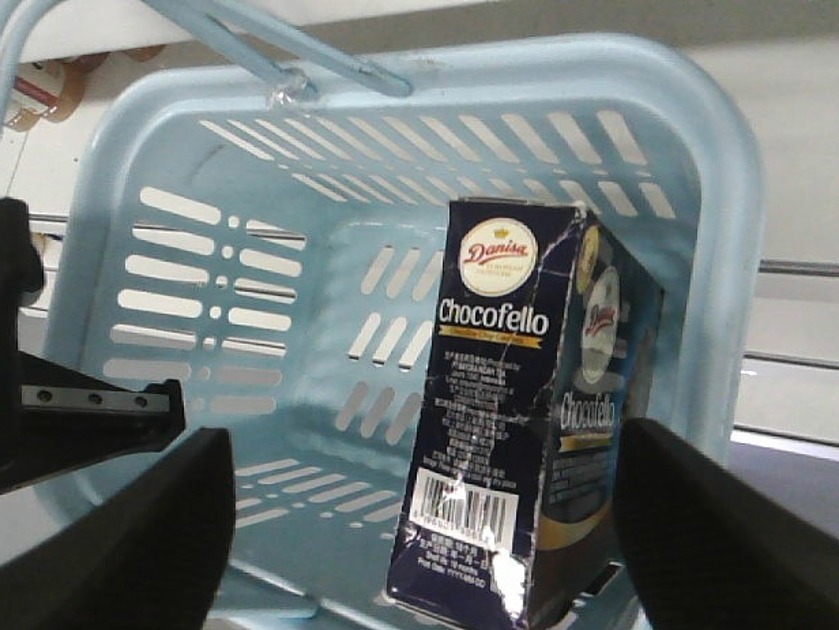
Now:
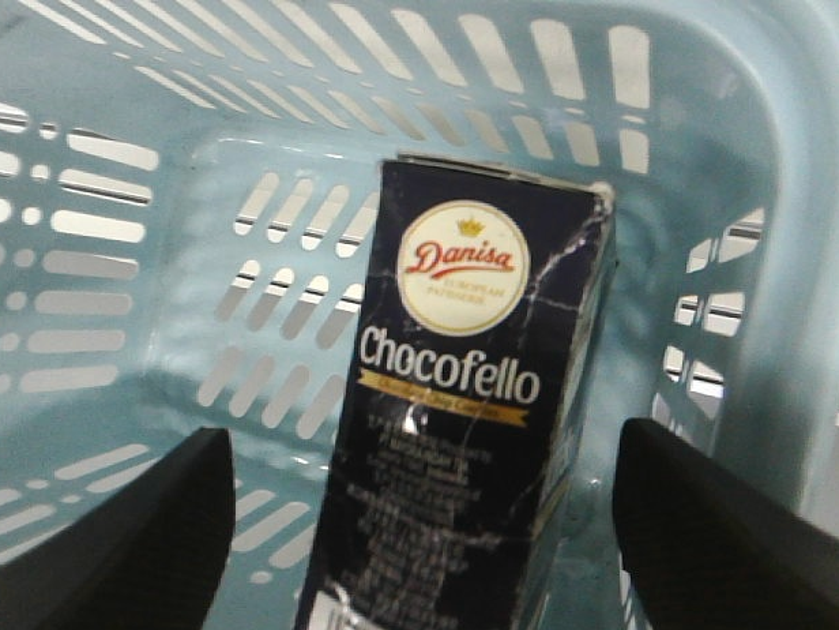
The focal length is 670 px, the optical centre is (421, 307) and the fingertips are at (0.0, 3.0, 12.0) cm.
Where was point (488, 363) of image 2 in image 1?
[514, 310]
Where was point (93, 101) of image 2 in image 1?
[263, 200]
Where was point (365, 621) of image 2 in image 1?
[448, 478]
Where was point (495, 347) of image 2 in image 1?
[518, 300]
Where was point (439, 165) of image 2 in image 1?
[482, 201]
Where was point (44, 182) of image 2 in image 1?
[230, 258]
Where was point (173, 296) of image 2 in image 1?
[316, 345]
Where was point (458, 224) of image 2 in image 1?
[494, 232]
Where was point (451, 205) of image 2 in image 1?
[490, 221]
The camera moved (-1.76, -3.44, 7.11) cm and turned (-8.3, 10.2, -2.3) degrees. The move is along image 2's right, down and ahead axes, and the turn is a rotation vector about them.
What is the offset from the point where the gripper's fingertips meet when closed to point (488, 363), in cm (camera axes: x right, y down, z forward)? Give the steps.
Match in image 1: (514, 310)
Lens distortion: small
With the camera's turn undone = (514, 310) rotated by (8.3, -10.2, 2.3) degrees = (396, 214)
Disparity in y = 214 - 363 = -149 px
Pixels from centre = 214 - 307 = -93 px
Depth = (focal length * move down - pixels from centre * move ahead) / disparity = (670 * (-3.44) - (-93) * 7.11) / (-149) = (-2304.8 - (-661.23)) / (-149) = -1643.57 / (-149) = 11.0 cm
Right of the camera = (x - centre x) * depth / focal length = (488 - 421) * 11.0 / 670 = 1.1 cm
Down from the camera = (y - centre y) * depth / focal length = (363 - 307) * 11.0 / 670 = 0.9 cm
From the fingertips = (right, down, depth) - fingertips = (1.1, 0.9, 11.0) - (0.0, 3.0, 12.0) = (1.1, -2.1, -1.0) cm
Would the fingertips close on that exact spot? no
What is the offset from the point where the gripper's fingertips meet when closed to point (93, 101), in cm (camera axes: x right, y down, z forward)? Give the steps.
Match in image 1: (263, 200)
Lens distortion: small
With the camera's turn undone = (263, 200) rotated by (8.3, -10.2, 2.3) degrees = (128, 78)
Disparity in x = 128 - 93 = 35 px
Pixels from centre = 128 - 421 = -293 px
Depth = (focal length * move right - pixels from centre * move ahead) / disparity = (670 * (-1.76) - (-293) * 7.11) / 35 = (-1179.2 - (-2083.23)) / 35 = 904.03 / 35 = 25.8 cm
Right of the camera = (x - centre x) * depth / focal length = (93 - 421) * 25.8 / 670 = -12.6 cm
Down from the camera = (y - centre y) * depth / focal length = (101 - 307) * 25.8 / 670 = -7.9 cm
From the fingertips = (right, down, depth) - fingertips = (-12.6, -7.9, 25.8) - (0.0, 3.0, 12.0) = (-12.6, -10.9, 13.8) cm
Would the fingertips close on that exact spot? no
